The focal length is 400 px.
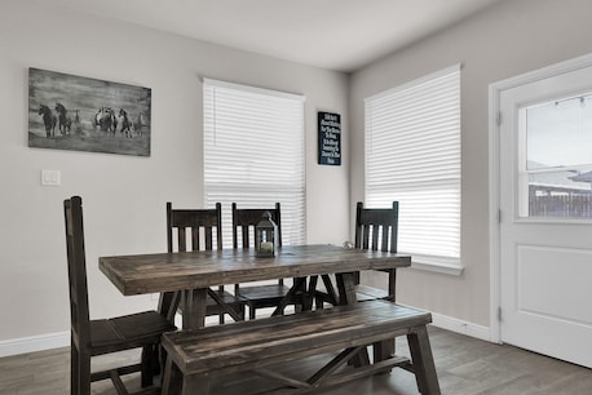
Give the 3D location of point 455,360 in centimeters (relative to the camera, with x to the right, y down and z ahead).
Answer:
(112, 115, 279)

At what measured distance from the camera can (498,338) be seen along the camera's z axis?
10.4ft

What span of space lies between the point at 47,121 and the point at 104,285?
4.48 ft

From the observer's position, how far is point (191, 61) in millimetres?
3699

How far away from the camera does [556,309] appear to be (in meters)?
2.85

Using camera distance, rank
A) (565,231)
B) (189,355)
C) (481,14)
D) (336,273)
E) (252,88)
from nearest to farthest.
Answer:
(189,355) → (336,273) → (565,231) → (481,14) → (252,88)

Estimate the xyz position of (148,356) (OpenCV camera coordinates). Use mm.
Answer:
(-850, 917, 2202)

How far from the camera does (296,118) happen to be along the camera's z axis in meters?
4.32

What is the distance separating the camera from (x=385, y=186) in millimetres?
4277

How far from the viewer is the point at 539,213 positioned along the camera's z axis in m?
2.98

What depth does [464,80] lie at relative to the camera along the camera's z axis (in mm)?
3511

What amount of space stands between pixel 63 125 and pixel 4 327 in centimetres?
158

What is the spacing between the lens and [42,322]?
9.67 feet

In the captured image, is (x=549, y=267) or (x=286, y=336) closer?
(x=286, y=336)

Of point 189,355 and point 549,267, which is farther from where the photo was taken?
point 549,267

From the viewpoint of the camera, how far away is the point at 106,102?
326cm

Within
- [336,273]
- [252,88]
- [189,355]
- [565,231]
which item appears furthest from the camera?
[252,88]

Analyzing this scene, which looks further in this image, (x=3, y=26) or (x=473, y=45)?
(x=473, y=45)

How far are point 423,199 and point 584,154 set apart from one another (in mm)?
1380

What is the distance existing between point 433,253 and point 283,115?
204 centimetres

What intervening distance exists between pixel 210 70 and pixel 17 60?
153 cm

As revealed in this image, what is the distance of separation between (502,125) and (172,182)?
2.78 m

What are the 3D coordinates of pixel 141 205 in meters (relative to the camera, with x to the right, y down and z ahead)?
(-1.34, 0.08, 3.38)
